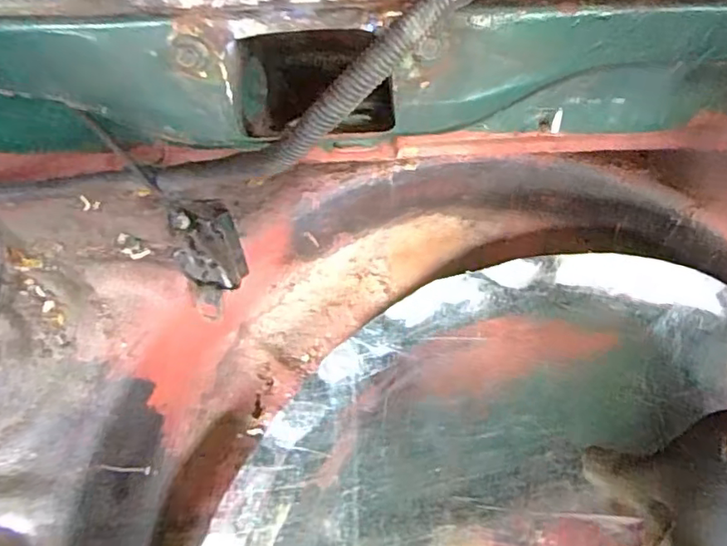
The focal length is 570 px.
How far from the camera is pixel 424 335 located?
540mm

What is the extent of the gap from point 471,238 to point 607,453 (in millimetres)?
269

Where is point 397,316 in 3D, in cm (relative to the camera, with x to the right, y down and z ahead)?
(3.6, 4.1, 56.0)

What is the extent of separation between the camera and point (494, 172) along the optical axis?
0.53 meters

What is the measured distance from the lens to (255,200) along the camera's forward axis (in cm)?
51.0

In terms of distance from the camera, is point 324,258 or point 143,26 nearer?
point 143,26

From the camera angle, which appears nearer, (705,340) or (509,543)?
(509,543)

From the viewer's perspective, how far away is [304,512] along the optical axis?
488 millimetres

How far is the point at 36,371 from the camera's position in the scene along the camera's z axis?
47.2cm

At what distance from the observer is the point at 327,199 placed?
1.713ft

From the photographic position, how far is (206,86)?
274 mm

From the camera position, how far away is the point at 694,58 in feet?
0.84

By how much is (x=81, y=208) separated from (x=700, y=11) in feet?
1.59

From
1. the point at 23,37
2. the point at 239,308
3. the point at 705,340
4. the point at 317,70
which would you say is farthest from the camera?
the point at 239,308

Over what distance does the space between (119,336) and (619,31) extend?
0.41 meters

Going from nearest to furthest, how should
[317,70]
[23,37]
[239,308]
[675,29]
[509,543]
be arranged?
1. [675,29]
2. [23,37]
3. [317,70]
4. [509,543]
5. [239,308]

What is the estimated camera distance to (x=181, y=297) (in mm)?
490

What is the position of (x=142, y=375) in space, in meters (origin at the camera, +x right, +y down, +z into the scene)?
(-0.163, 0.077, 0.480)

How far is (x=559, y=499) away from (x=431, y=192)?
0.990 ft

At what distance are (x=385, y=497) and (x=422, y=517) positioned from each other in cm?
3.7

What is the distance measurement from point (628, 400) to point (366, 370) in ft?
0.77

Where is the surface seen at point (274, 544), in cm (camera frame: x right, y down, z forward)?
(-6.5, 21.3, 48.3)

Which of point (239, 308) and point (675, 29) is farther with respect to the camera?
point (239, 308)
